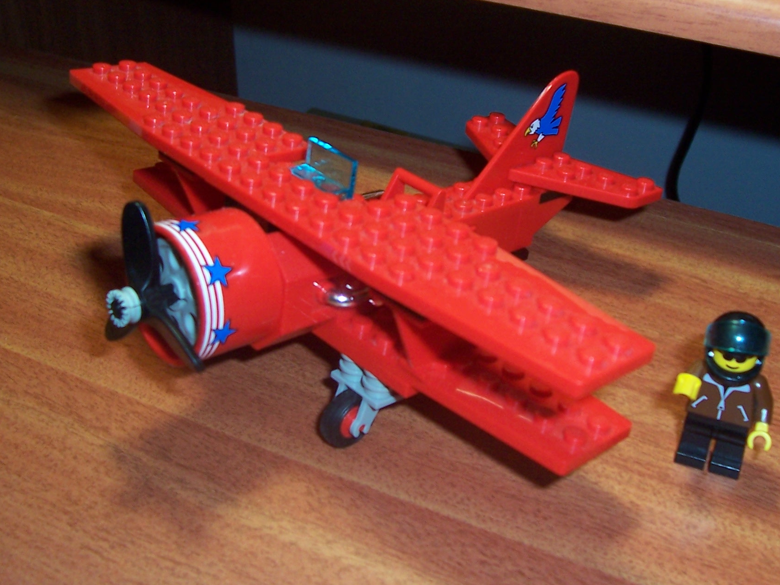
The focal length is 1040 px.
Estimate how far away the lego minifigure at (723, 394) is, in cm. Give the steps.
Endpoints: (727, 312), (731, 478)
True size: about 3.7 cm
Apparent size = sqrt((731 - 727)^2 + (478 - 312)^2) = 166 px
Depth = focal length * true size / apparent size = 1040 * 3.7 / 166 = 23.2 cm
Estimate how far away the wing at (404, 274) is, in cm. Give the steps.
Endpoints: (77, 68), (626, 370)
True size: about 14.1 cm
Apparent size = sqrt((626 - 77)^2 + (370 - 68)^2) = 627 px
Depth = focal length * true size / apparent size = 1040 * 14.1 / 627 = 23.4 cm
